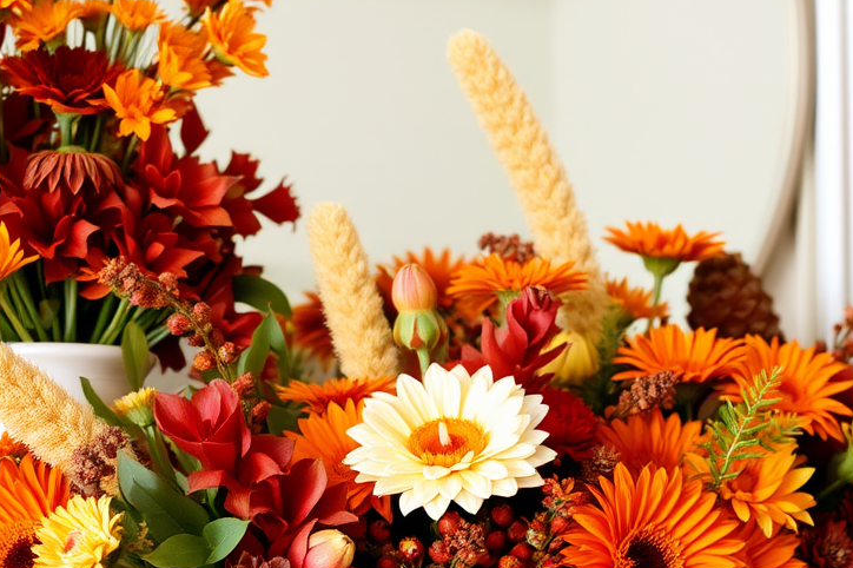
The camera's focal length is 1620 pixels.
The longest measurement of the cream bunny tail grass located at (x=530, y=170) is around 19.1 centimeters.
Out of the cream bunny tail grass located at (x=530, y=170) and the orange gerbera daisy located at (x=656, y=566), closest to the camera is the orange gerbera daisy.
